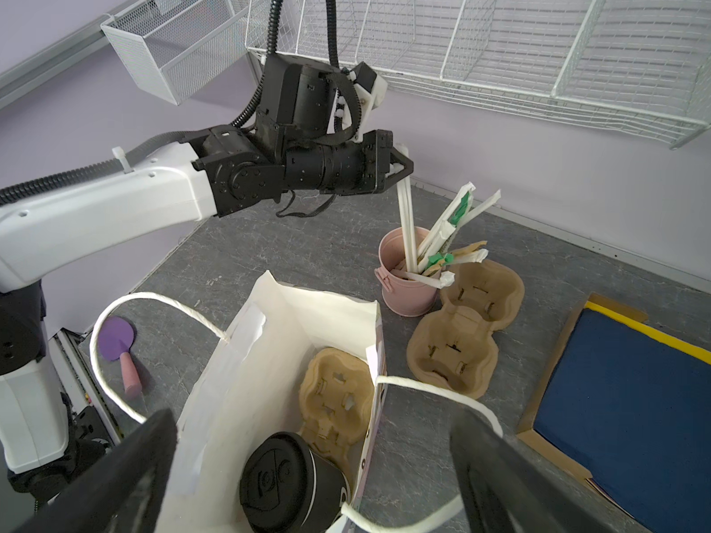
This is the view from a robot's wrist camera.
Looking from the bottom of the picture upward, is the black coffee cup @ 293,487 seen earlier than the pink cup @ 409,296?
yes
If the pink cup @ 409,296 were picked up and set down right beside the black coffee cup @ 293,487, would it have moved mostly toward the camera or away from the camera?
toward the camera
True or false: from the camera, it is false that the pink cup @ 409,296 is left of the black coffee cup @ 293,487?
true
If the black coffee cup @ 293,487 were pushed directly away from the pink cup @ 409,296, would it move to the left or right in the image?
left
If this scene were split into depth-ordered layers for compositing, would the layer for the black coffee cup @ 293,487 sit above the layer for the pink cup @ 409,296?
yes
